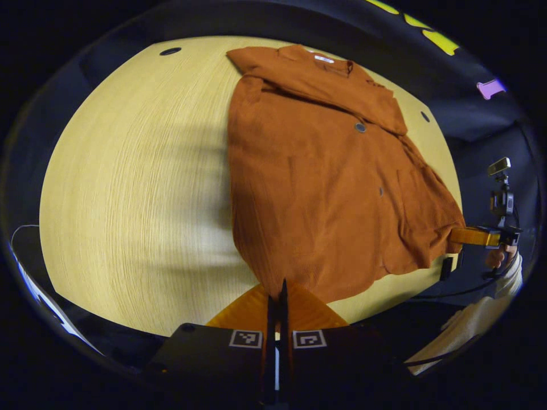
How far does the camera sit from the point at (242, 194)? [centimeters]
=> Around 17.1 cm.
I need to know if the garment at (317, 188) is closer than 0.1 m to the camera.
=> No.
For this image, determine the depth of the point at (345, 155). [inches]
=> Around 8.9 in.
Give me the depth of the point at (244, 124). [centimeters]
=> Around 18.6 cm.
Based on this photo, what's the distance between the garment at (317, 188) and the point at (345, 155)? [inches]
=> Around 3.0 in.
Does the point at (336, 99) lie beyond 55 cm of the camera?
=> No.
